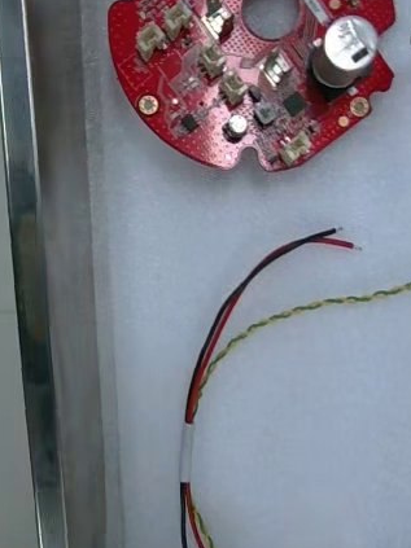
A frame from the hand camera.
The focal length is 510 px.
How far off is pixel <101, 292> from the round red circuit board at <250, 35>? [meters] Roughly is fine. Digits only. 0.10
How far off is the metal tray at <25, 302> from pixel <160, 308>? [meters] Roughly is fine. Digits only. 0.05
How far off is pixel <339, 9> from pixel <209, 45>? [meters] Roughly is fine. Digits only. 0.04
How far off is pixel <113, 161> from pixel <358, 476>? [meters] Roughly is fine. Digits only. 0.15
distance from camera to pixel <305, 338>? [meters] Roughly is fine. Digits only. 0.19
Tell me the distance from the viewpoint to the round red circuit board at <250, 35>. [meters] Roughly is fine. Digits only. 0.17
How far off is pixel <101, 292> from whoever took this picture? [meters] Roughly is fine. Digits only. 0.19
